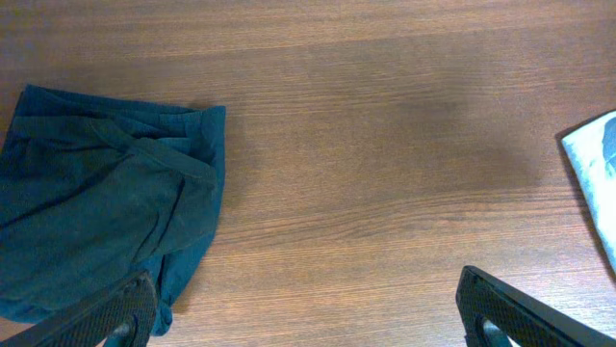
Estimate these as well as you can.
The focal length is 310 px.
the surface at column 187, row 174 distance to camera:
13.3 inches
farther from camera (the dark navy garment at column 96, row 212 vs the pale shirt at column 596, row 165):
The pale shirt
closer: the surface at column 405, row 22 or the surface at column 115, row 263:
The surface at column 115, row 263
